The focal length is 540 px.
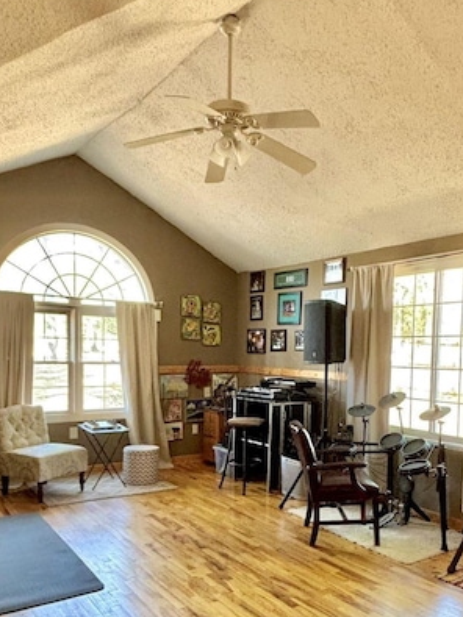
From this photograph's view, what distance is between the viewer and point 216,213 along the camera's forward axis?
582 cm

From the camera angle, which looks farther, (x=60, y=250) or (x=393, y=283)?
(x=60, y=250)

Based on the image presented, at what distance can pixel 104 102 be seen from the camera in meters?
3.93

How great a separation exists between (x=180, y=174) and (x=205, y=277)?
175 centimetres

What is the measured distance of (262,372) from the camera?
657 centimetres

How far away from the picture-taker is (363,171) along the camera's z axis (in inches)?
162

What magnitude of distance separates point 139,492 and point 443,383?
298 cm

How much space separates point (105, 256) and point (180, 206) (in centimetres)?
104

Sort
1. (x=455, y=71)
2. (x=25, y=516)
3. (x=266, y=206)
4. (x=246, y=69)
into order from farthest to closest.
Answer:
(x=266, y=206) > (x=25, y=516) > (x=246, y=69) > (x=455, y=71)

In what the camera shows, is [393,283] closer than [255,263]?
Yes

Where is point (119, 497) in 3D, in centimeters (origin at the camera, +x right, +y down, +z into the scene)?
(-102, 178, 494)

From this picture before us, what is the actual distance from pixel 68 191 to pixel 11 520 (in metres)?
3.42

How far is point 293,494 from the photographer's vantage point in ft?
16.1

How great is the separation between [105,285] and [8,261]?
999 millimetres

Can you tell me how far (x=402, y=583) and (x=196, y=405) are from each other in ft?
13.1

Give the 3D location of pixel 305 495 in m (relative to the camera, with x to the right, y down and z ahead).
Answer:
(0.70, 1.77, 4.79)

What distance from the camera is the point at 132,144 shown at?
10.6 ft

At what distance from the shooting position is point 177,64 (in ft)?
12.7

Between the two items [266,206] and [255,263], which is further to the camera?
[255,263]

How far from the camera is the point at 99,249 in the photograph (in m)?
6.33

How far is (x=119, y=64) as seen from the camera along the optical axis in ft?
10.6

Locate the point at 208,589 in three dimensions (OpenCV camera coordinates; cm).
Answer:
(-13, 164, 296)

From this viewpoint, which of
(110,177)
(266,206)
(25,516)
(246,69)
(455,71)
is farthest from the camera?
(110,177)
